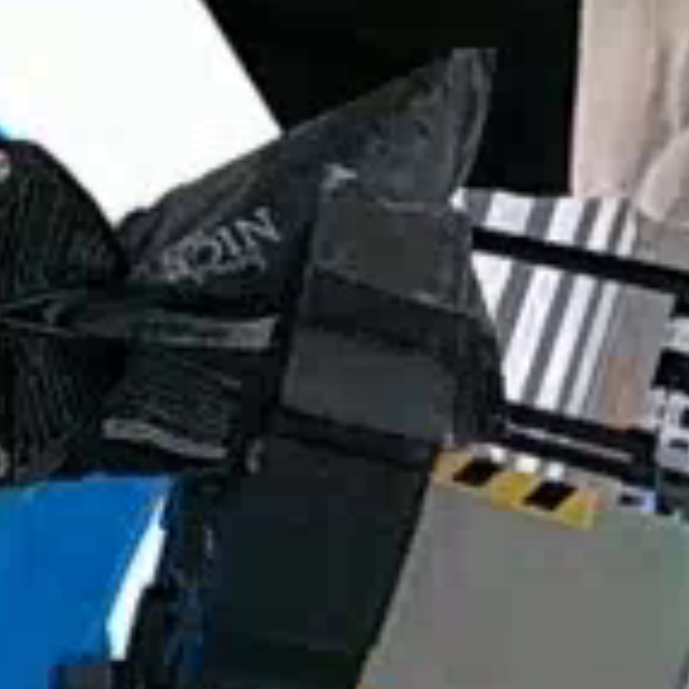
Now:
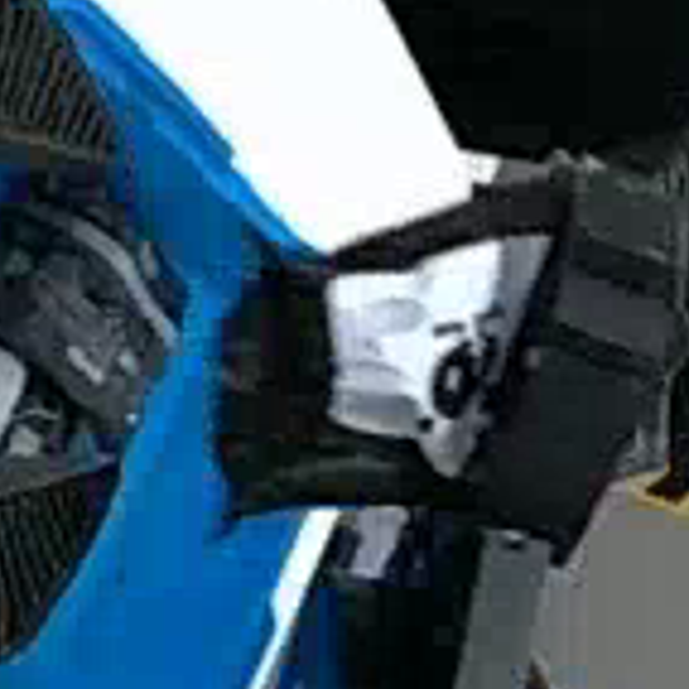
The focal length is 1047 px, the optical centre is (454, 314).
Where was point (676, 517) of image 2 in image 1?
[547, 524]
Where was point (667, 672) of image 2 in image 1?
[547, 678]
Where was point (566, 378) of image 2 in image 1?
moved
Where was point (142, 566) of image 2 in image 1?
out of view
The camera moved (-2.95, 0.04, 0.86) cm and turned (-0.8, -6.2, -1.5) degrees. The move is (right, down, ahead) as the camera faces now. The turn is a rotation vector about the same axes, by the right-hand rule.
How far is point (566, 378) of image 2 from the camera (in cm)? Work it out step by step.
Same point in image 1: it moved, so can't triangulate
Depth ≈ 19.5 cm
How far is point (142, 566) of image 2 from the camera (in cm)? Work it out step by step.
Same point in image 1: out of view, so can't triangulate
Depth ≈ 54.1 cm
